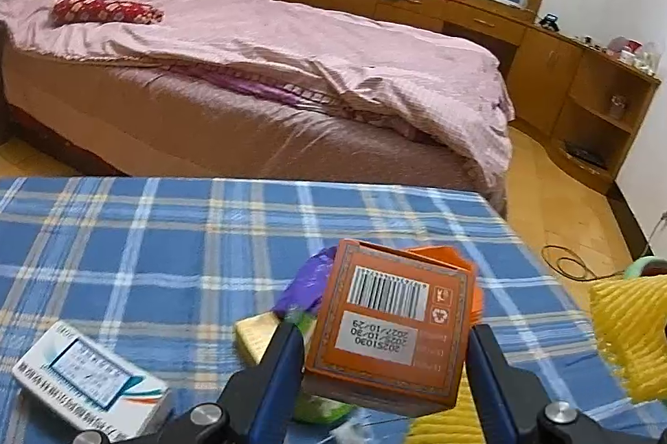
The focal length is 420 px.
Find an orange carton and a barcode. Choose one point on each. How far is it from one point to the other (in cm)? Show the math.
Orange carton: at (391, 330), depth: about 11.3 cm
Barcode: at (387, 293), depth: about 11.6 cm
Gap in the image plane: about 1.0 cm
Depth gap = 11.6 - 11.3 = 0.3 cm
Distance = sqrt(gap in the image plane^2 + depth gap^2) = sqrt(1.0^2 + 0.3^2) = 1.0 cm
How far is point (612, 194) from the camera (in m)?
2.294
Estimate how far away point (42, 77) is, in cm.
101.6
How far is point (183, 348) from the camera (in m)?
0.229
